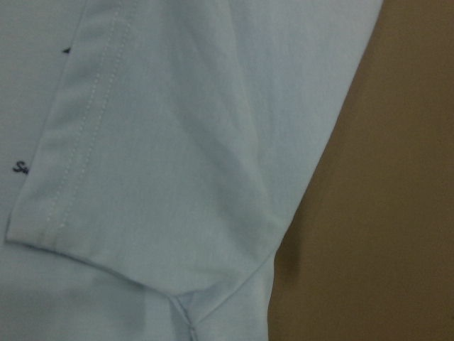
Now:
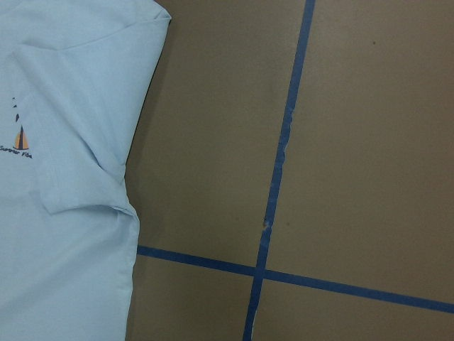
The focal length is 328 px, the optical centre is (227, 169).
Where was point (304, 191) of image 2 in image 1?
out of view
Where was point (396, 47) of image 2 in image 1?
out of view
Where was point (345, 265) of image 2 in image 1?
out of view
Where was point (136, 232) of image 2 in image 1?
out of view
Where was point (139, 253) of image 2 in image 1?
out of view
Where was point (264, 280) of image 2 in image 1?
out of view
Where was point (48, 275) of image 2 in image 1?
out of view
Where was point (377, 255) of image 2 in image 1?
out of view
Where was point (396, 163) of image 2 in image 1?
out of view
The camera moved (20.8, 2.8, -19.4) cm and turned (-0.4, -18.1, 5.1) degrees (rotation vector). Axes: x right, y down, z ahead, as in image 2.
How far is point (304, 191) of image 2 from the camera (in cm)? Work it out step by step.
Match in image 1: out of view, so can't triangulate
Estimated depth ≈ 34.9 cm
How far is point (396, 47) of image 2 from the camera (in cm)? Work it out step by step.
Match in image 1: out of view, so can't triangulate
Estimated depth ≈ 35.1 cm
